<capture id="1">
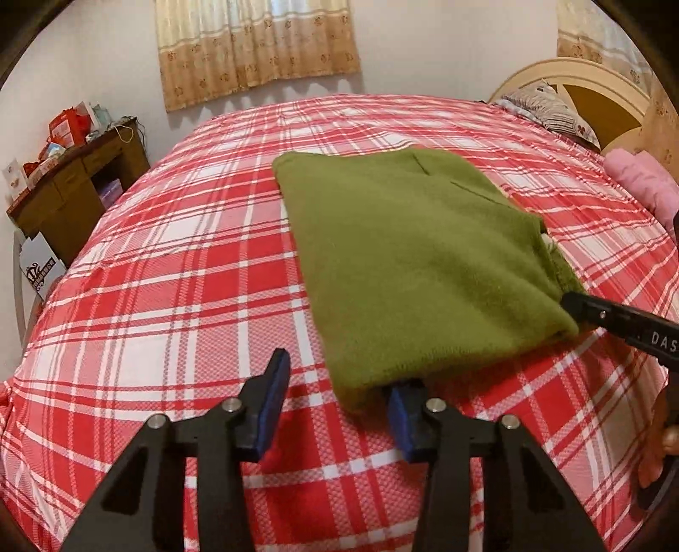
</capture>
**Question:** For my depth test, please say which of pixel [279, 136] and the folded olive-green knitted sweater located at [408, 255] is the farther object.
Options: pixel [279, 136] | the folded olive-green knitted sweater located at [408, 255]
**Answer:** pixel [279, 136]

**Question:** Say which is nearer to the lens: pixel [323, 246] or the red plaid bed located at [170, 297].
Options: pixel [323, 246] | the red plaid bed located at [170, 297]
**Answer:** pixel [323, 246]

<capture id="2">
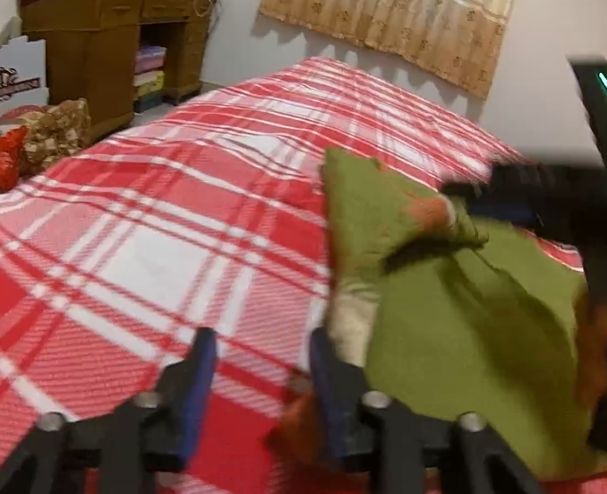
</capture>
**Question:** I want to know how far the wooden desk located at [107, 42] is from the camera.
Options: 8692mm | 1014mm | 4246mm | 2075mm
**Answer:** 1014mm

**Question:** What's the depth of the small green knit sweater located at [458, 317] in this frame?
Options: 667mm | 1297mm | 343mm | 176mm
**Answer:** 176mm

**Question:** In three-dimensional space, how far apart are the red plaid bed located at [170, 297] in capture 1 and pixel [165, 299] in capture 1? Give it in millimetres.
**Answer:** 5mm

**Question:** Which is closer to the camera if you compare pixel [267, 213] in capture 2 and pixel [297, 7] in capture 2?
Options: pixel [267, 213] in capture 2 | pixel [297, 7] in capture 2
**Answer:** pixel [267, 213] in capture 2

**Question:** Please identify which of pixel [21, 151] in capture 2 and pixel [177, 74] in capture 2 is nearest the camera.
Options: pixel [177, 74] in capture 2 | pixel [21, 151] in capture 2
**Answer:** pixel [21, 151] in capture 2

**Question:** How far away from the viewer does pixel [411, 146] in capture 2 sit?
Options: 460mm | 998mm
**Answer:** 460mm

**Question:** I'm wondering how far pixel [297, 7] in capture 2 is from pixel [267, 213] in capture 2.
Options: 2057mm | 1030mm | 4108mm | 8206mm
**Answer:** 2057mm

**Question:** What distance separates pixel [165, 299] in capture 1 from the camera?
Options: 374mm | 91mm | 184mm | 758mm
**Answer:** 184mm

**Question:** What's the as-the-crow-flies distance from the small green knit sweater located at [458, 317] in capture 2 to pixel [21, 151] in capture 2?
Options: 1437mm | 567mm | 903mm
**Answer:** 1437mm

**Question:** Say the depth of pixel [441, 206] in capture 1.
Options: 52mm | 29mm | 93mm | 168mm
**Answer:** 168mm

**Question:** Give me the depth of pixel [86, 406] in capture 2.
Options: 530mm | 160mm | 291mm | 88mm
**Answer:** 88mm

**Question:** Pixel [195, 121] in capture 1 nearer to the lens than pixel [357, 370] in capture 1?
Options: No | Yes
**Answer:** No

